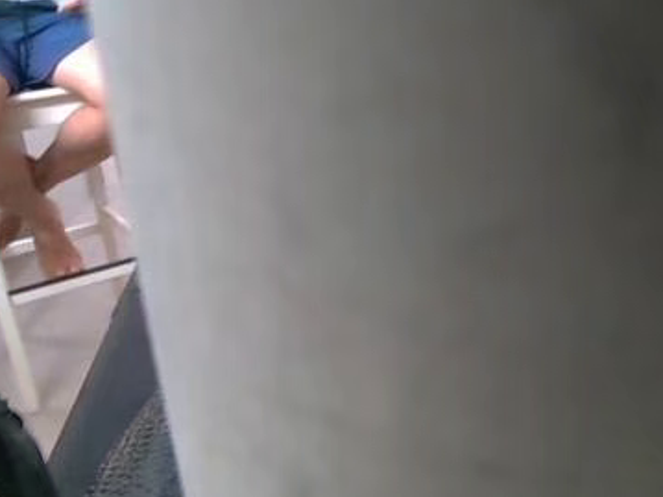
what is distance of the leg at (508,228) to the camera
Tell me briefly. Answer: Somewhere near 4.6cm.
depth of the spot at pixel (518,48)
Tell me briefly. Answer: 4.2cm, roughly.
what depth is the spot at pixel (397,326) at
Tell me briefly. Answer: Looks like 5.0cm.
